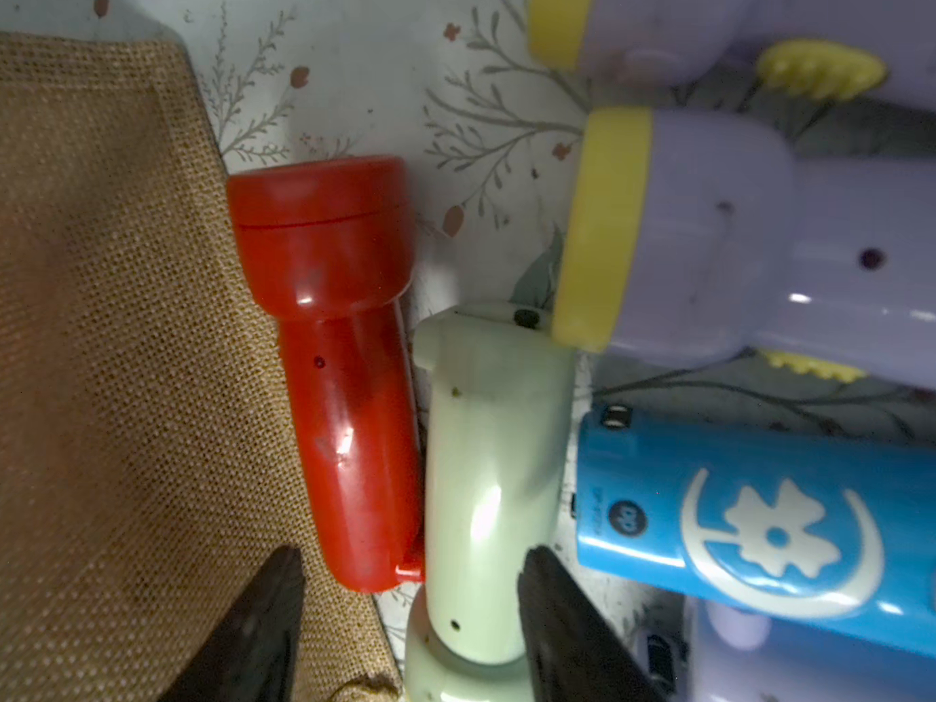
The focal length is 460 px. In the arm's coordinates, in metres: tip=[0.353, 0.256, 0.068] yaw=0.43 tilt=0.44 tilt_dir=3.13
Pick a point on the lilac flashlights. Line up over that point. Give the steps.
Lilac flashlights: pixel (842, 250)
Spot straight below the gripper: (455, 503)
Error right in the picture ≈ 0.062 m
Error up in the picture ≈ 0.064 m
Picture right, in the arm's axes = (cos(yaw), sin(yaw)) = (cos(0.43), sin(0.43)) = (0.909, 0.417)
Picture up, in the arm's axes = (-sin(yaw), cos(yaw)) = (-0.417, 0.909)
Move = error right · picture right + error up · picture up = 0.062 · (0.909, 0.417) + 0.064 · (-0.417, 0.909) = (0.030, 0.084) m
Target = tip + move = (0.353, 0.256) + (0.030, 0.084) = (0.383, 0.340) m
Distance to move = √(0.030² + 0.084²) = 0.089 m
Lined up to begin with (within 0.02 m)? 0.089 ≥ 0.02, so no
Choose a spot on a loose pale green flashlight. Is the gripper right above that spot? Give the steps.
Loose pale green flashlight: pixel (491, 449)
Spot straight below the gripper: (455, 503)
Error right in the picture ≈ 0.008 m
Error up in the picture ≈ 0.016 m
Picture right, in the arm's axes = (cos(yaw), sin(yaw)) = (cos(0.43), sin(0.43)) = (0.909, 0.417)
Picture up, in the arm's axes = (-sin(yaw), cos(yaw)) = (-0.417, 0.909)
Move = error right · picture right + error up · picture up = 0.008 · (0.909, 0.417) + 0.016 · (-0.417, 0.909) = (0.001, 0.018) m
Target = tip + move = (0.353, 0.256) + (0.001, 0.018) = (0.354, 0.274) m
Distance to move = √(0.001² + 0.018²) = 0.018 m
Lined up (within 0.02 m)? 0.018 < 0.02, so yes
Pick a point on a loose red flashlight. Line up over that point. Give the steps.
Loose red flashlight: pixel (335, 336)
Spot straight below the gripper: (455, 503)
Error right in the picture ≈ -0.031 m
Error up in the picture ≈ 0.038 m
Picture right, in the arm's axes = (cos(yaw), sin(yaw)) = (cos(0.43), sin(0.43)) = (0.909, 0.417)
Picture up, in the arm's axes = (-sin(yaw), cos(yaw)) = (-0.417, 0.909)
Move = error right · picture right + error up · picture up = -0.031 · (0.909, 0.417) + 0.038 · (-0.417, 0.909) = (-0.044, 0.022) m
Target = tip + move = (0.353, 0.256) + (-0.044, 0.022) = (0.309, 0.278) m
Distance to move = √((-0.044)² + 0.022²) = 0.049 m
Lined up to begin with (within 0.02 m)? 0.049 ≥ 0.02, so no
